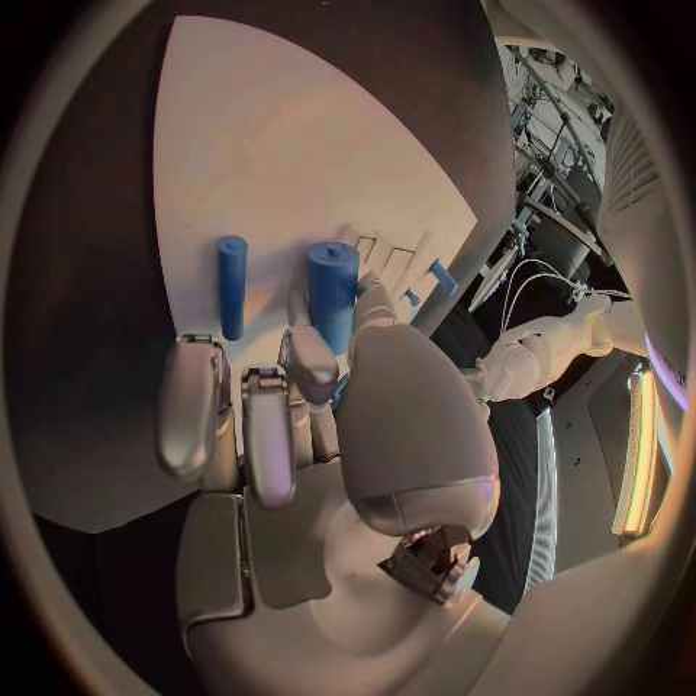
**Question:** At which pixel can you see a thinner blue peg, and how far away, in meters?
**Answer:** <232, 286>, 0.081 m

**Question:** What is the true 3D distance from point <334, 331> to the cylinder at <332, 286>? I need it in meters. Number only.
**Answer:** 0.027

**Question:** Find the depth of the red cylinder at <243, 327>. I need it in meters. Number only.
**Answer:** Not in the image

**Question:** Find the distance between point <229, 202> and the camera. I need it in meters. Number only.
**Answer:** 0.069

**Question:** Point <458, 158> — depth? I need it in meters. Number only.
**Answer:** 0.140

